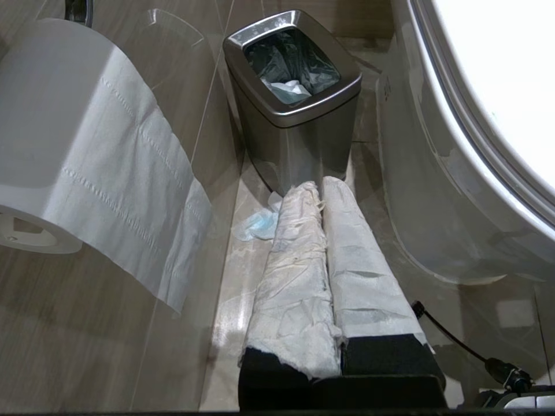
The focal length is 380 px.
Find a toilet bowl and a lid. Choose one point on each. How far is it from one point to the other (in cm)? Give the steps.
Toilet bowl: pixel (514, 88), depth ~ 35.4 cm
Lid: pixel (285, 114), depth ~ 57.9 cm
Gap across the image ~ 21.8 cm
Depth gap = 57.9 - 35.4 = 22.5 cm
Straight-line distance = sqrt(gap across the image**2 + depth gap**2) = sqrt(21.8**2 + 22.5**2) = 31.3 cm
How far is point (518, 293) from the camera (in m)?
0.68
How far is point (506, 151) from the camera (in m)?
0.34
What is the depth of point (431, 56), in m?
0.41
